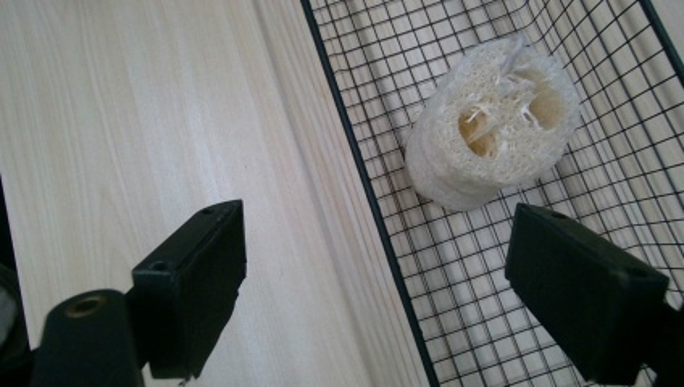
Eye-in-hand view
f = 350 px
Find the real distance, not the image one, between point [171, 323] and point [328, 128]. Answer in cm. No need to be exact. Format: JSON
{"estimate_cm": 19}
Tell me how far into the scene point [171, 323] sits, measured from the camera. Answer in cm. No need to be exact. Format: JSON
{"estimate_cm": 6}
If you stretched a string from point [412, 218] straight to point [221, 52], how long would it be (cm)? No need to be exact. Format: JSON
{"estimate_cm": 18}
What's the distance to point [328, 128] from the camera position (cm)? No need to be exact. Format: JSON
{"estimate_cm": 24}
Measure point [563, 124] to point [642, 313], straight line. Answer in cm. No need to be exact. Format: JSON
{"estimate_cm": 11}
